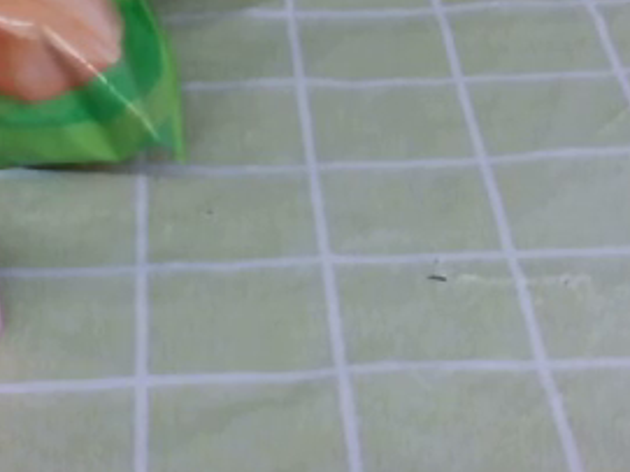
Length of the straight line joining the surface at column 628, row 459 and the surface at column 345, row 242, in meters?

As the crow flies, the surface at column 628, row 459 to the surface at column 345, row 242 is 0.095 m.

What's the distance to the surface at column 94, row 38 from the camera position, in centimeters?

The surface at column 94, row 38 has a depth from the camera of 35.6 cm.

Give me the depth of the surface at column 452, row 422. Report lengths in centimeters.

The camera is separated from the surface at column 452, row 422 by 33.3 cm.

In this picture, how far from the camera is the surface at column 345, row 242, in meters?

Along the camera's viewing axis, the surface at column 345, row 242 is 0.380 m out.

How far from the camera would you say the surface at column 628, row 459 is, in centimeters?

Relative to the camera, the surface at column 628, row 459 sits at a depth of 32.7 cm.

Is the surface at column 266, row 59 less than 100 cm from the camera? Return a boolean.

True

